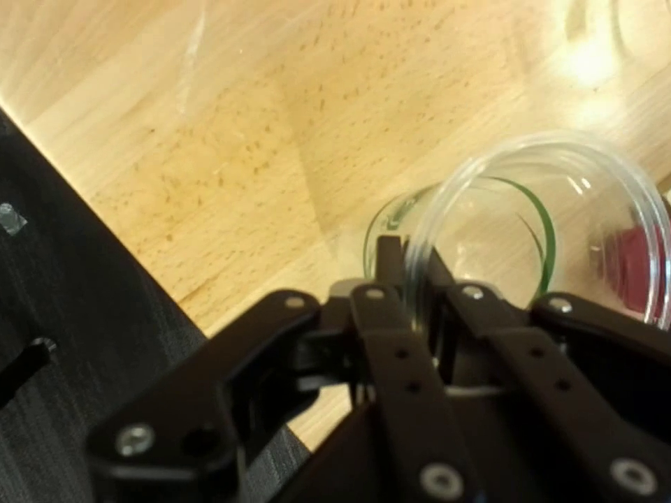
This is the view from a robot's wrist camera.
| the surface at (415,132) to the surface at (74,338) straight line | 1103 millimeters |
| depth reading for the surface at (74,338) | 1132 millimeters |
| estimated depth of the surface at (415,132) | 259 millimeters |
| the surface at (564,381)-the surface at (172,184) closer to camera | The surface at (564,381) |
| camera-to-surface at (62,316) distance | 1123 millimeters |
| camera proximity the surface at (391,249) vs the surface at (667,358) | The surface at (667,358) |
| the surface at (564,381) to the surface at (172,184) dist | 210 millimeters |
